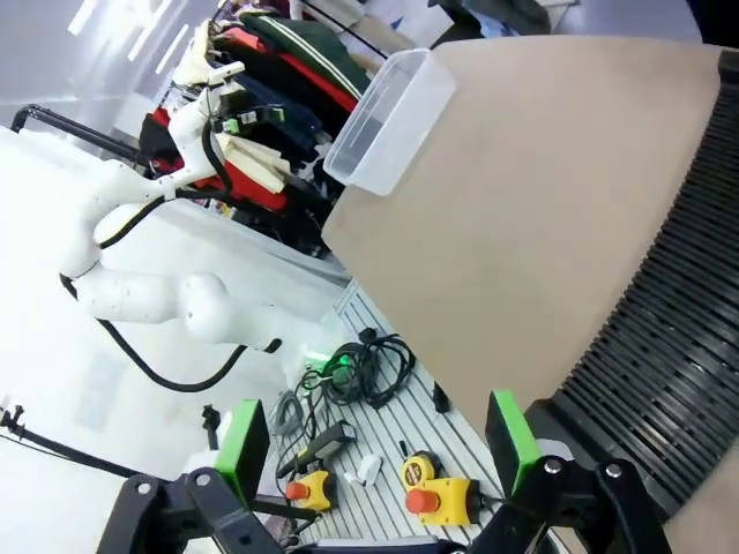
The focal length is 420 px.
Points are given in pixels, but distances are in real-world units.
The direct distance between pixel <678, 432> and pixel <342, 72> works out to 181.2 centimetres.
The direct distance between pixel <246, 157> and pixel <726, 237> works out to 189.8 centimetres.
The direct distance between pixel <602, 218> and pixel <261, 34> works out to 173.7 centimetres.
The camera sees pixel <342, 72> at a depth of 167.6 centimetres.
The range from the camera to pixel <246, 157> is 184.5 centimetres.
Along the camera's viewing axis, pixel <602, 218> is 42.0 centimetres out.
